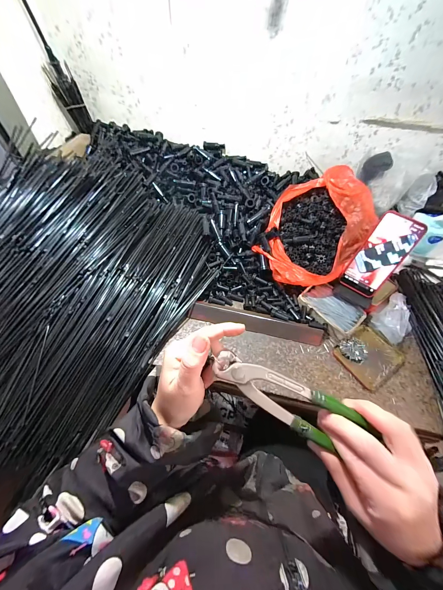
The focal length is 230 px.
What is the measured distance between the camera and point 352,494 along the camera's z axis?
0.200 meters

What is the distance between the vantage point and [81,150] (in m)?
0.666

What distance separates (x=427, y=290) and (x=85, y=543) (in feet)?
2.456

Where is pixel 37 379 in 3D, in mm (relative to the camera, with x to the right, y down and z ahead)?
(-298, 136, 376)

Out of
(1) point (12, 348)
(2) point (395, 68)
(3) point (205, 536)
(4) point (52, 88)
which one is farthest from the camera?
(4) point (52, 88)

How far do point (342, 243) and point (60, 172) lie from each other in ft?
1.997

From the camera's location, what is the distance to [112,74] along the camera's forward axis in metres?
0.638

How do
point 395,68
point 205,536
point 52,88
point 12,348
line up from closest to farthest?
point 205,536 < point 12,348 < point 395,68 < point 52,88

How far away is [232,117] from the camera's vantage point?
2.179ft

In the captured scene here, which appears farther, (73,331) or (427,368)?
(427,368)

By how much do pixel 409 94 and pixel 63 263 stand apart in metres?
0.867

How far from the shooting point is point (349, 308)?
0.513 metres

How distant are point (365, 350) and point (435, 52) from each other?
651 mm

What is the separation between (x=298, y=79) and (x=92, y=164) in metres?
0.538

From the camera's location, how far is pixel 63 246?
0.448 m

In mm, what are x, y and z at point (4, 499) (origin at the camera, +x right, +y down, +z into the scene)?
(-303, 285, 323)

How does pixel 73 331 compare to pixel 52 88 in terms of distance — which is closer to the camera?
pixel 73 331

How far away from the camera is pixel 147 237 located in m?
0.530

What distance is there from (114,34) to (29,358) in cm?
76.5

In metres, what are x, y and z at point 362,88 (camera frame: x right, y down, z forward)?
(0.340, -0.499, 0.559)

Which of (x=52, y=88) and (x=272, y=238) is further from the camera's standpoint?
(x=52, y=88)

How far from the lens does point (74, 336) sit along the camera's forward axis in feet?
1.358

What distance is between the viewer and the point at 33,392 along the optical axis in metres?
0.366
